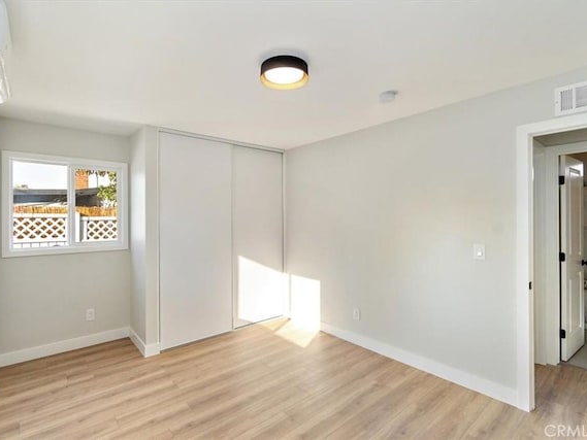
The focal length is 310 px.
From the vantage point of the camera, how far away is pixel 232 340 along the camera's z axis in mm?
3710

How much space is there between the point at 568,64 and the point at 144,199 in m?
3.73

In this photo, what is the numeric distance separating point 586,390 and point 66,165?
5.48m

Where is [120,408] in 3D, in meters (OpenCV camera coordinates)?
(-1.35, 1.47, 2.36)

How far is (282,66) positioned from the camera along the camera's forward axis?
73.7 inches

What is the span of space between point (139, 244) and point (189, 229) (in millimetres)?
561

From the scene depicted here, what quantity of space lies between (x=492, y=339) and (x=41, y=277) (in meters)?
4.40

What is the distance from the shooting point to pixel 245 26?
63.7 inches

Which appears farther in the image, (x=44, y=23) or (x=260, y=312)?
(x=260, y=312)

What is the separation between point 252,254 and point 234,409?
2088 millimetres

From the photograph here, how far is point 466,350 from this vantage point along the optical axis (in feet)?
8.91

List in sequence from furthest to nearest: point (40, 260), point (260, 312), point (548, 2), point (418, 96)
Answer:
point (260, 312), point (40, 260), point (418, 96), point (548, 2)

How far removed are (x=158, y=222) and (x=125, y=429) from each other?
1.92 m

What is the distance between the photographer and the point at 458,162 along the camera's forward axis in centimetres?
277

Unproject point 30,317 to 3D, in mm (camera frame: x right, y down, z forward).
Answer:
(-2761, 1028, 3146)

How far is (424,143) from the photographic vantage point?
118 inches

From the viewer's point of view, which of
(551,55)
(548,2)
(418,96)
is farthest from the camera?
(418,96)

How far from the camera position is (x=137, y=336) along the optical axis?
137 inches

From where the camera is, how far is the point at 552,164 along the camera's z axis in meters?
3.19

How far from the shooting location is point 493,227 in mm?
2568

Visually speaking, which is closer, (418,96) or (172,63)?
(172,63)

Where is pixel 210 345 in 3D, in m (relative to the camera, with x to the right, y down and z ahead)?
(-0.97, 1.47, 3.55)

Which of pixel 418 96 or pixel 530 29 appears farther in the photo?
pixel 418 96
